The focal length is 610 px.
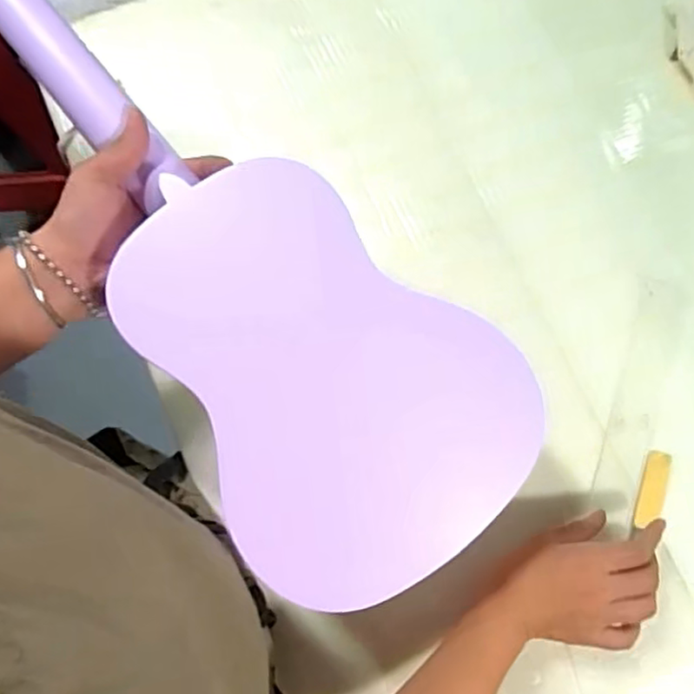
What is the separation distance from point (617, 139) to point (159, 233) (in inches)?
15.96

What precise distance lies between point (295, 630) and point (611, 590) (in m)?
0.24

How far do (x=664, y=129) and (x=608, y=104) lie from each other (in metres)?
0.06

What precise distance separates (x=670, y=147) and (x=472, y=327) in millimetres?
317

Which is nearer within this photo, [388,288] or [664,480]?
[388,288]

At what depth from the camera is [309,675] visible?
1.480 ft

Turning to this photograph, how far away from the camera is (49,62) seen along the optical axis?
449 millimetres

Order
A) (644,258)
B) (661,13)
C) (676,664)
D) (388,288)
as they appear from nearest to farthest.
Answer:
1. (388,288)
2. (676,664)
3. (644,258)
4. (661,13)

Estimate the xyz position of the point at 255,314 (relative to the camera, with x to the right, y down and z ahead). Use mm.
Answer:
(-53, -18, 388)

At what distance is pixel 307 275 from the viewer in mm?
387

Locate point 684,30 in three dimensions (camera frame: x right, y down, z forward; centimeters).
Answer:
(32.1, -29.9, 57.3)

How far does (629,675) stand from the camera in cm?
42.6

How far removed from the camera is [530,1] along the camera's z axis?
601 millimetres

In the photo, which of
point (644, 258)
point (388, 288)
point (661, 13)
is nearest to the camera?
point (388, 288)

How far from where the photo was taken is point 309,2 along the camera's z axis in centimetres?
64.1

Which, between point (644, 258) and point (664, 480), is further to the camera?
point (644, 258)

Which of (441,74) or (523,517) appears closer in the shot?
(523,517)

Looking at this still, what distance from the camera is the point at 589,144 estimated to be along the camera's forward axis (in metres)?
0.55

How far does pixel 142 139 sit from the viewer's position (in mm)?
423

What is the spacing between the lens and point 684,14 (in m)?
0.58

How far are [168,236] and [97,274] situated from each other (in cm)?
7.3

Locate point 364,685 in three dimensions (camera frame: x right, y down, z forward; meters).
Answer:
(0.014, 0.260, 0.450)

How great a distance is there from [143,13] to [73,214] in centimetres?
34.2
